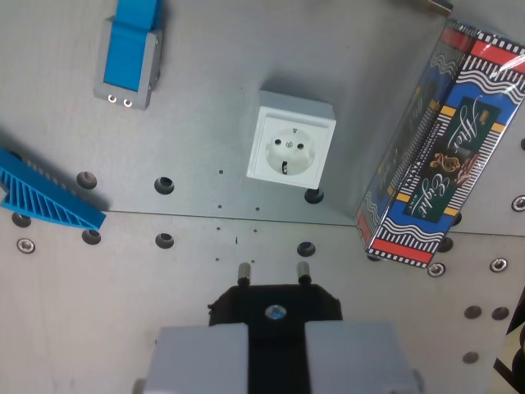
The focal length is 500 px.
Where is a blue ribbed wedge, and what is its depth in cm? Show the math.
Position in the image: (45, 197)
Endpoints: (31, 216), (53, 181)
Size in the image = √((53 − 31)² + (216 − 181)²) = 41 px
Real size ≈ 3.6 cm
Distance = focal length × real size / size in the image = 500 × 3.6 / 41 = 43.9 cm
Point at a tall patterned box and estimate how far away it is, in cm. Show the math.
Position in the image: (443, 148)
Endpoints: (390, 259), (497, 34)
Size in the image = √((497 − 390)² + (259 − 34)²) = 249 px
Real size ≈ 19.0 cm
Distance = focal length × real size / size in the image = 500 × 19.0 / 249 = 38.2 cm
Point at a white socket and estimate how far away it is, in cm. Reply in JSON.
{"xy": [291, 148], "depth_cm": 40.8}
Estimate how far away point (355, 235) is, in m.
0.484
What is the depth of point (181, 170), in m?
0.451
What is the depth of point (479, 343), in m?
0.550
